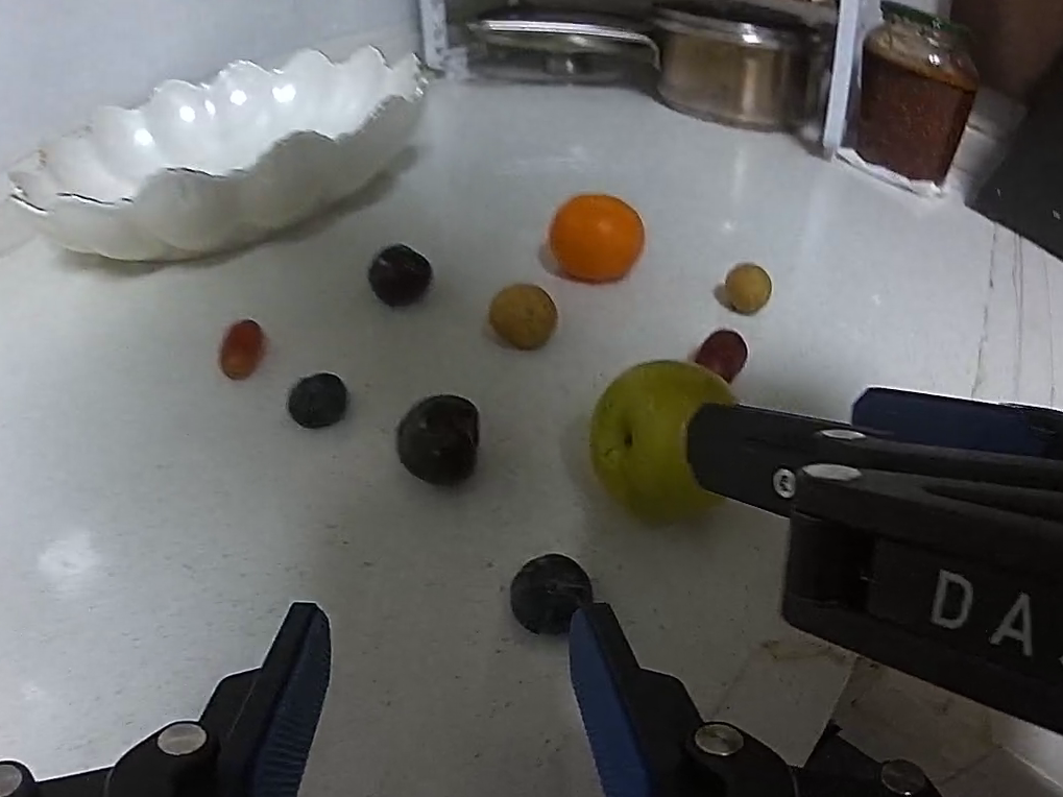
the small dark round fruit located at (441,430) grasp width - 26 millimetres
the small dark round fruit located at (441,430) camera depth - 197 millimetres
